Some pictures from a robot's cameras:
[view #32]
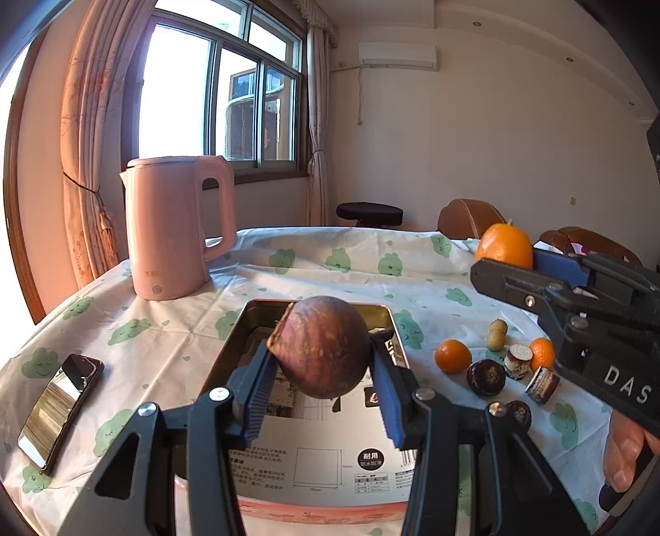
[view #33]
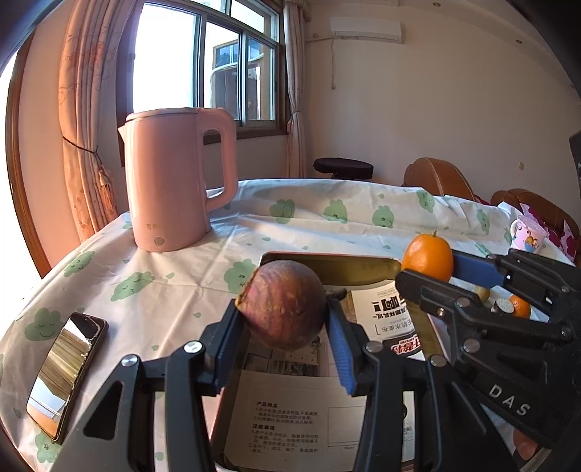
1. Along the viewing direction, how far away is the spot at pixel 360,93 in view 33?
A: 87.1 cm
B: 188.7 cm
B
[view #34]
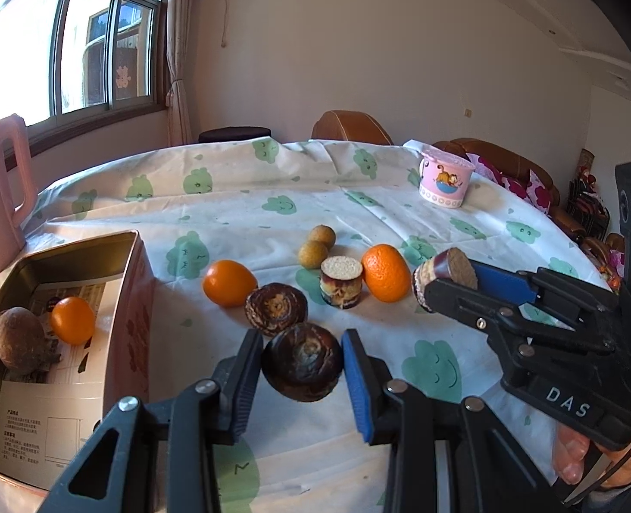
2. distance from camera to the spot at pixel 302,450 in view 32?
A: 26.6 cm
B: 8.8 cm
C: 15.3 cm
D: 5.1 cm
C
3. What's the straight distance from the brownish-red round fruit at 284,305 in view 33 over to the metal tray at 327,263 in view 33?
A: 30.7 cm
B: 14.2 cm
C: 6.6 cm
B
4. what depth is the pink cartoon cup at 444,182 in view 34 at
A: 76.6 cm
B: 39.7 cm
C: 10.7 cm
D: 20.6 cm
B
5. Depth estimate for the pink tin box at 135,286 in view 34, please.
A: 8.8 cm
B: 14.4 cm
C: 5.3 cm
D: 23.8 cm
B
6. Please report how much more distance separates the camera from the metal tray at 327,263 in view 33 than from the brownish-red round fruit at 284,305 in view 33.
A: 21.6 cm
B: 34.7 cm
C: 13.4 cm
C
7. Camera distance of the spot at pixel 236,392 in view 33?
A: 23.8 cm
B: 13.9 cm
B
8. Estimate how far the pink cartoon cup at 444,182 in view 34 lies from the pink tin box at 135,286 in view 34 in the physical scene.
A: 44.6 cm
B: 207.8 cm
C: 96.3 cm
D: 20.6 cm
A
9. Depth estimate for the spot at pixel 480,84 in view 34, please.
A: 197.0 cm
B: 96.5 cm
A
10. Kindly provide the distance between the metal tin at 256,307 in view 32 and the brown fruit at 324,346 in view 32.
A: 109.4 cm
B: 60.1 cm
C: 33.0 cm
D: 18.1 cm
D
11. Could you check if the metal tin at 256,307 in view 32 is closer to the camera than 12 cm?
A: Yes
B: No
B
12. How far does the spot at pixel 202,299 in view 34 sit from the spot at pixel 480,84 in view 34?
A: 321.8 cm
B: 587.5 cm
A
